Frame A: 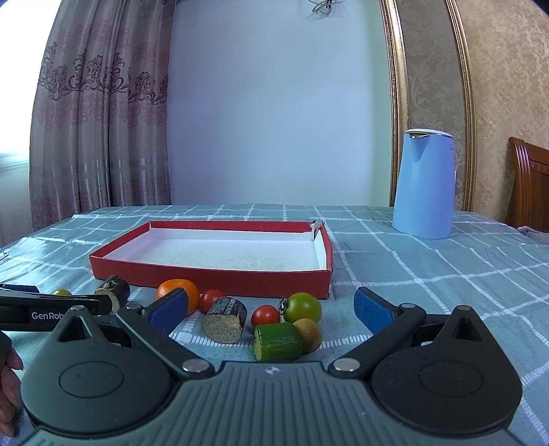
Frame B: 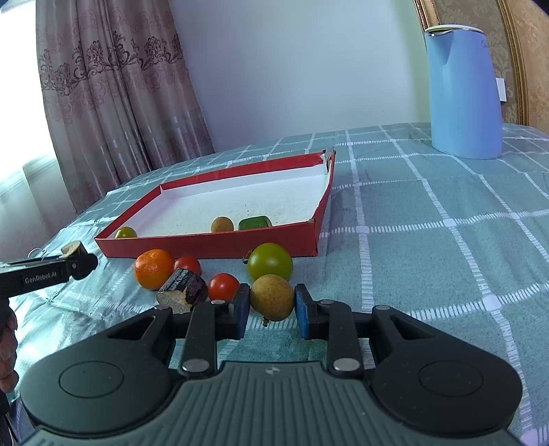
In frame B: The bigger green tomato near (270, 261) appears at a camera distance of 7.4 inches.
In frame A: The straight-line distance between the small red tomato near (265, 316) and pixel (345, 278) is 5.7 inches.
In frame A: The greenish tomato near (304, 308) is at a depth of 8.4 inches.
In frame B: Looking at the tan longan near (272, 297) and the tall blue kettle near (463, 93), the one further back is the tall blue kettle.
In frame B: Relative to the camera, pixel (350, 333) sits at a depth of 2.8 inches.
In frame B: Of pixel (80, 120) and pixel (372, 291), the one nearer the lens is pixel (372, 291).
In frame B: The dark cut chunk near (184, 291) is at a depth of 7.1 inches.
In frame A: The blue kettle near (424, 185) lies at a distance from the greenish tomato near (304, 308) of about 15.9 inches.
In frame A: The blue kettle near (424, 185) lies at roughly 17.9 inches from the camera.
